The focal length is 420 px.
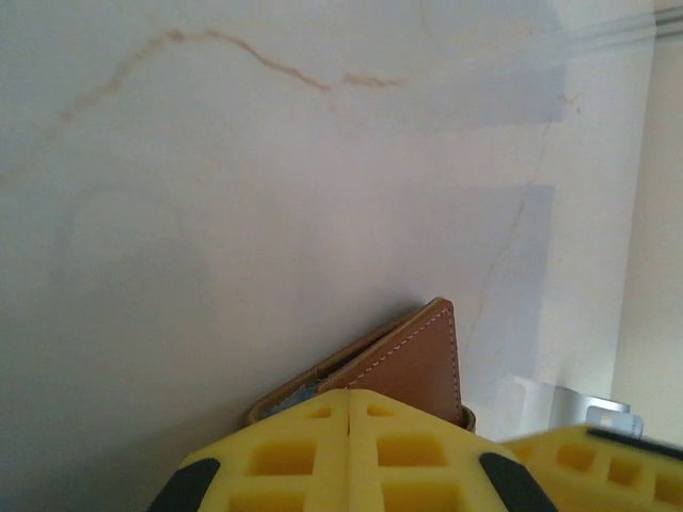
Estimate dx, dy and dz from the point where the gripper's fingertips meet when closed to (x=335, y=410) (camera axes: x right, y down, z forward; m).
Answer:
(-0.003, -0.005, -0.014)

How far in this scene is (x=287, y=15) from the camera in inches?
3.41

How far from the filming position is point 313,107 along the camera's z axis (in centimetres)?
9.5

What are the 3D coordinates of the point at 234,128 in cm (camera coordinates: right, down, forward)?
(-2.0, -2.4, 8.0)

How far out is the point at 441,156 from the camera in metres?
0.144

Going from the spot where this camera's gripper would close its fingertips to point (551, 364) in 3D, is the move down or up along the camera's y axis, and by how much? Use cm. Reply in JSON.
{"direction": "down", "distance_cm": 4.4}

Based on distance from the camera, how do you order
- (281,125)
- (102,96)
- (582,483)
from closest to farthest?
(102,96)
(281,125)
(582,483)

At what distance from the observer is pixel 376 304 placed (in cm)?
12.2

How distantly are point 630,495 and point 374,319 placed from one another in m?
0.083

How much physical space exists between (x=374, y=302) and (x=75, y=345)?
0.251 feet

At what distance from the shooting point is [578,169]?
1.018 feet

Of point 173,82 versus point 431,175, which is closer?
point 173,82

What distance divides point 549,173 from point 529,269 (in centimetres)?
6.0

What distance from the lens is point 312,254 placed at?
9.9 centimetres

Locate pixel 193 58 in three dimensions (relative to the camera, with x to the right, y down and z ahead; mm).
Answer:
(-26, -34, 72)

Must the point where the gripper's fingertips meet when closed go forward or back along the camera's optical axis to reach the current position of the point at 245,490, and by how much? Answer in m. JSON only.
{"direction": "back", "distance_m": 0.036}

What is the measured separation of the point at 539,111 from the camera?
0.224 metres

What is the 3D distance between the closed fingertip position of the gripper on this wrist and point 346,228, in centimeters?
4.4

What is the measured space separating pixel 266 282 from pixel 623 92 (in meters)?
0.503

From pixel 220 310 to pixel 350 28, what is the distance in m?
0.074

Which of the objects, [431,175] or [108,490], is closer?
[108,490]

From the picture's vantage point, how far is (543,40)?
0.719 feet

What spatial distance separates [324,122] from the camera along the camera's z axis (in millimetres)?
98

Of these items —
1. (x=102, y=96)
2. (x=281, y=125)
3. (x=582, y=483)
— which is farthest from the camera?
(x=582, y=483)

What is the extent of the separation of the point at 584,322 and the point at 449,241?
12.33 inches

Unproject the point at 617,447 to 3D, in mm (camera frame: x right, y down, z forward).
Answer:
(84, 58, 126)

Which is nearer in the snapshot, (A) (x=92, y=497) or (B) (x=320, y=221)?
(A) (x=92, y=497)
